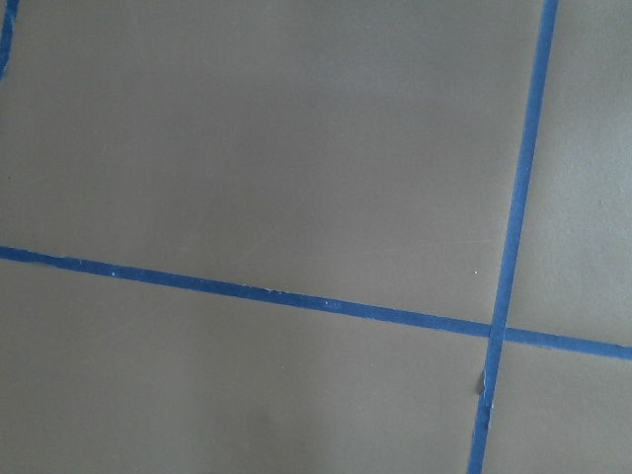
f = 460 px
From the viewpoint of this photo, the point at (393,406) is thirteen inches away.
The z-distance from the camera to the point at (403,128) is thirteen inches.
The point at (39,254) is at a depth of fourteen inches.
